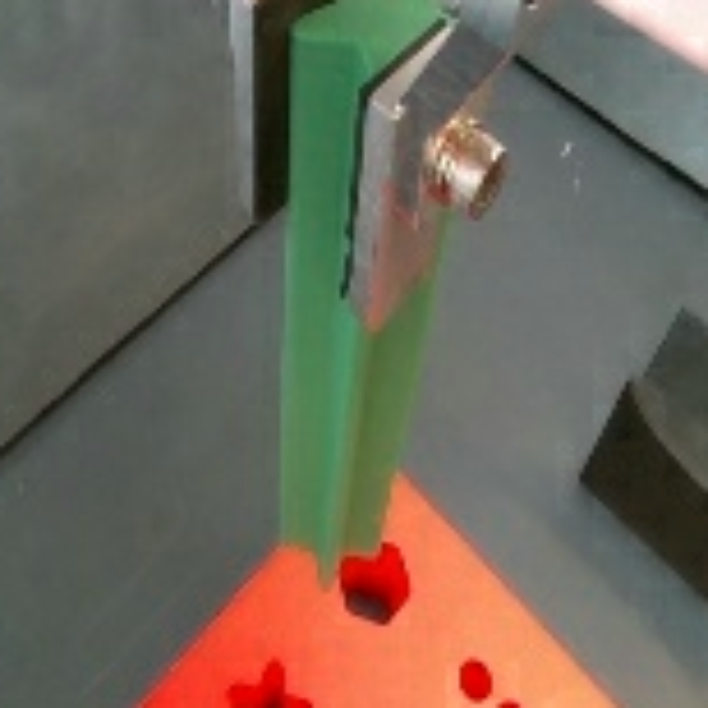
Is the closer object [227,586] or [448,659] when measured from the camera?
[448,659]

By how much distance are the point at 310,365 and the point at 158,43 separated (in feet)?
1.11

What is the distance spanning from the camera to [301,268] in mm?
163

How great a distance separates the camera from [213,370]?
0.46 m

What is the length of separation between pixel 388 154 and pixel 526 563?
1.085ft

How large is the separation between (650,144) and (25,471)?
1.615ft

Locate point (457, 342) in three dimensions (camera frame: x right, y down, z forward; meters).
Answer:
(0.067, -0.005, 0.487)

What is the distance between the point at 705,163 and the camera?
56.9 centimetres

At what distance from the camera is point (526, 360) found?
0.49 metres

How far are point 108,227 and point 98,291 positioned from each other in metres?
0.03

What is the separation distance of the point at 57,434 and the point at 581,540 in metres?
0.32

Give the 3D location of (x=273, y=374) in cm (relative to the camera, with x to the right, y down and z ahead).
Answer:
(-5.2, 1.0, 46.1)

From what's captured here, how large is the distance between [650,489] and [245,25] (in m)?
0.35

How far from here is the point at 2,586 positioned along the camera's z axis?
0.38 m

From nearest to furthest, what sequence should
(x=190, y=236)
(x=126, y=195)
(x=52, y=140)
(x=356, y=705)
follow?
(x=356, y=705), (x=52, y=140), (x=126, y=195), (x=190, y=236)

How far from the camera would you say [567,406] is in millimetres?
471

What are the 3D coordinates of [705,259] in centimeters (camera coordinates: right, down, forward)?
(25.2, -5.1, 54.4)

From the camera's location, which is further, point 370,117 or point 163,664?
point 163,664

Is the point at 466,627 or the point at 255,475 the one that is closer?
the point at 466,627

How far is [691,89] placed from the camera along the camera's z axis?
0.57 m

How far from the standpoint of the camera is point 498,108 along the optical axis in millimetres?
610

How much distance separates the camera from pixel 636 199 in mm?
569

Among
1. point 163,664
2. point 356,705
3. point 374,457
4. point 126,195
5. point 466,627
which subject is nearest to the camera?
point 374,457
